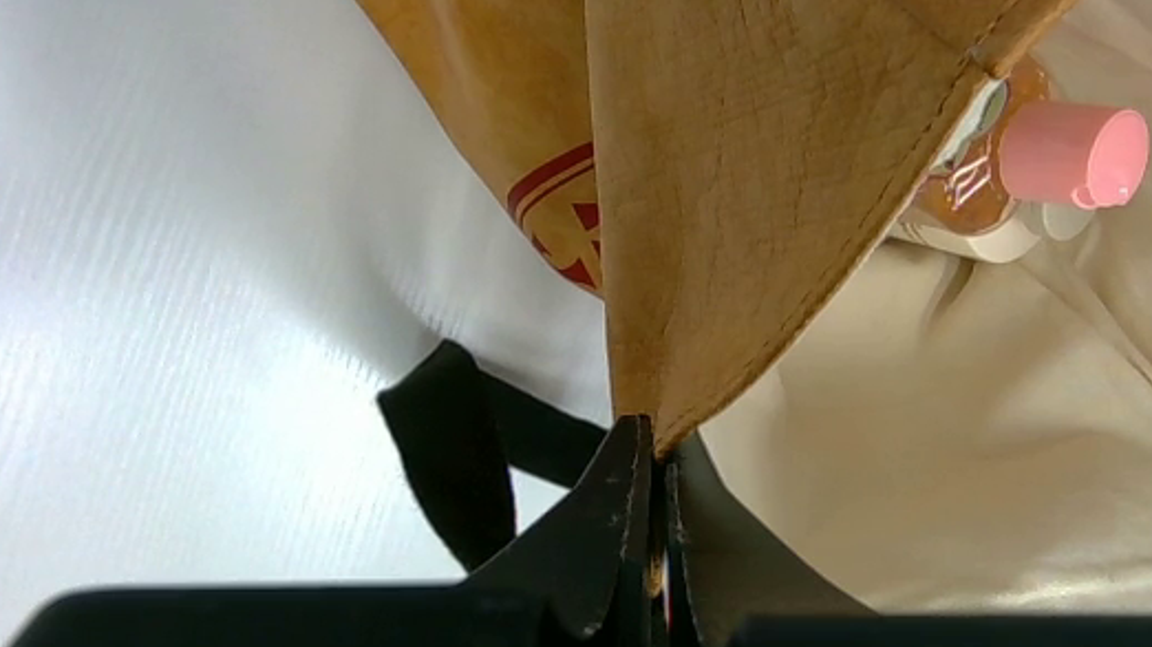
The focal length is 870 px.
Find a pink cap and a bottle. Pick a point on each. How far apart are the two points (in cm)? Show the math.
Pink cap: at (1067, 151), depth: about 25.1 cm
Bottle: at (1018, 182), depth: about 26.9 cm
Gap in the image plane: about 0.9 cm
Depth gap = 26.9 - 25.1 = 1.8 cm
Total distance = sqrt(gap in the image plane^2 + depth gap^2) = sqrt(0.9^2 + 1.8^2) = 2.0 cm
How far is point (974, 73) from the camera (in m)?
0.092
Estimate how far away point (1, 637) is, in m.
0.308
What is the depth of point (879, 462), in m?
0.314
